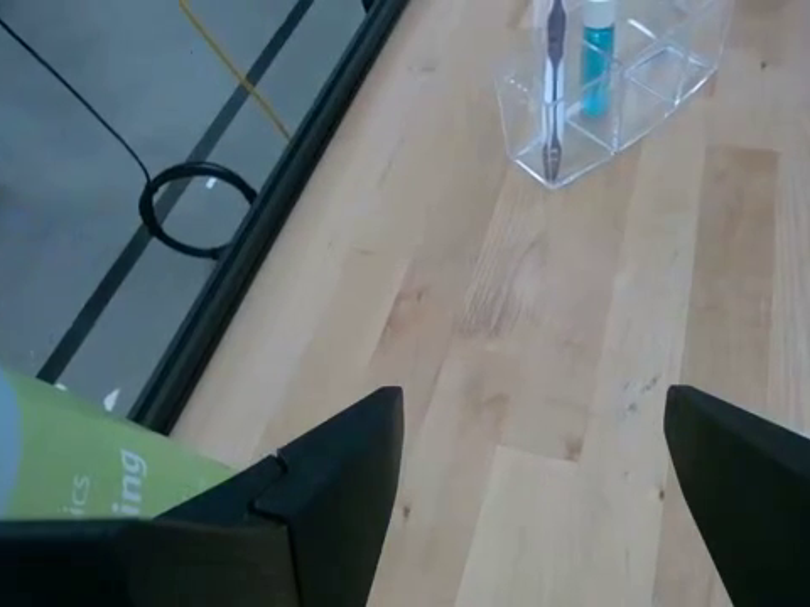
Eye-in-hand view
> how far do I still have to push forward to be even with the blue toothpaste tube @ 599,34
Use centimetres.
30.8 cm along the approach axis.
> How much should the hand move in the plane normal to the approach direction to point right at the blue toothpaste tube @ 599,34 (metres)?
It's 0.069 m right and 0.104 m up.
